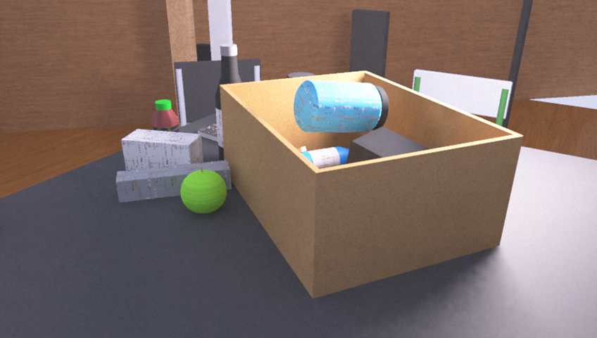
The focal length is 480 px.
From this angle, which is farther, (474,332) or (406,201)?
(406,201)

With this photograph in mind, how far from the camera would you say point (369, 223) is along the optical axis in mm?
572

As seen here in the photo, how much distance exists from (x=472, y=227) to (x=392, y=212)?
0.146 m

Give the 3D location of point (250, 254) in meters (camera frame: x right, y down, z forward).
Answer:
(-0.068, 0.120, 0.666)

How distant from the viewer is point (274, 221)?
0.674m

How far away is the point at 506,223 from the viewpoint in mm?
748

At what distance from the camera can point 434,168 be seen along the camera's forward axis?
1.901 ft

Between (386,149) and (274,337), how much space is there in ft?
1.072

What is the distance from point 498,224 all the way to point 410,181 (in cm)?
18.9

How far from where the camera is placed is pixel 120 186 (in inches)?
31.04

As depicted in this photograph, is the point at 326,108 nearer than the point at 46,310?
No

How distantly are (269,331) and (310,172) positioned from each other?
0.183 meters

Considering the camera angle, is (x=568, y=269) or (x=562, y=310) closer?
(x=562, y=310)

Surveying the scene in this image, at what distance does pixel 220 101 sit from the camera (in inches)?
34.76

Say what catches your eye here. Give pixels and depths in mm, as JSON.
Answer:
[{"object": "jar", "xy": [340, 106], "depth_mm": 719}, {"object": "box", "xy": [163, 180], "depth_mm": 805}]

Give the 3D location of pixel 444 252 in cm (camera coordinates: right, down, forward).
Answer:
(19.9, 11.4, 64.8)

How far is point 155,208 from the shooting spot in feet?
2.567

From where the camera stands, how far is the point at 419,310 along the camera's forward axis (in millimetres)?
564
